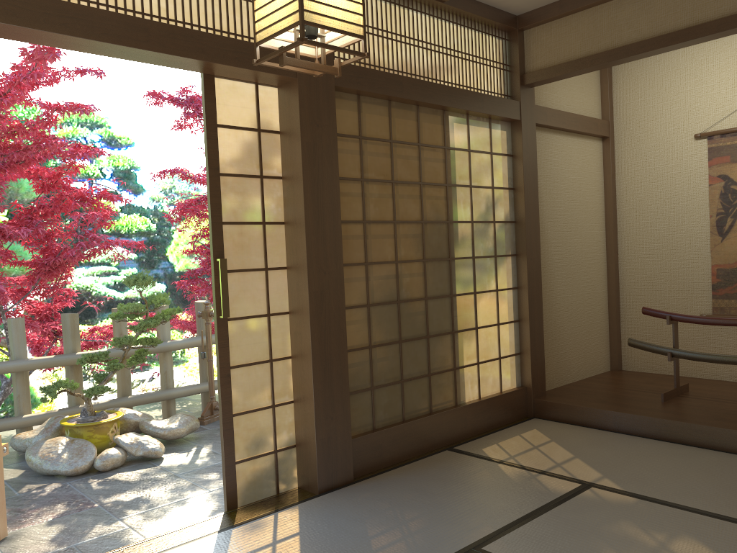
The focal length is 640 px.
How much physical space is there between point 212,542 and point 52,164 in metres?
7.17

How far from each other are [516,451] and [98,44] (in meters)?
3.22

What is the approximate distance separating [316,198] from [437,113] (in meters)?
1.28

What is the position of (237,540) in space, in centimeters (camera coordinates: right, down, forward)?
(-60, 120, 291)

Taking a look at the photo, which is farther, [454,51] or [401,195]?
[454,51]

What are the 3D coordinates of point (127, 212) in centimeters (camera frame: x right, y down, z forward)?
(-343, -91, 907)

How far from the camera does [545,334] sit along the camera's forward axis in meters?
5.08

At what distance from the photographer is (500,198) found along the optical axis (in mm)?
4718

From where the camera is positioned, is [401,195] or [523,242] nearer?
[401,195]

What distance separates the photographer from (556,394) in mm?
4917

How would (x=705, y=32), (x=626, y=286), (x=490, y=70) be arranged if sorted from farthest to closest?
(x=626, y=286) → (x=490, y=70) → (x=705, y=32)

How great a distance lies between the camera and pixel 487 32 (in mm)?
4629

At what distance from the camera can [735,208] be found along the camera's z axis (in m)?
4.99

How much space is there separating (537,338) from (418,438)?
139 centimetres

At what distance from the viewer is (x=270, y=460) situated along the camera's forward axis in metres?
3.48

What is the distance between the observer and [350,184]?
147 inches

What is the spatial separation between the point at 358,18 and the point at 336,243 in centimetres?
189

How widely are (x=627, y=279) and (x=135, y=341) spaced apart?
13.8 feet

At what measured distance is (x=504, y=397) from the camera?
4653mm

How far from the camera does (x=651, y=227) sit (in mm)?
5503

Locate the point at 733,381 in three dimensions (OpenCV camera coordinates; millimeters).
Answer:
(2906, 839, 5078)

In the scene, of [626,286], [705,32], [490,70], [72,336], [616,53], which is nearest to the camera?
[705,32]
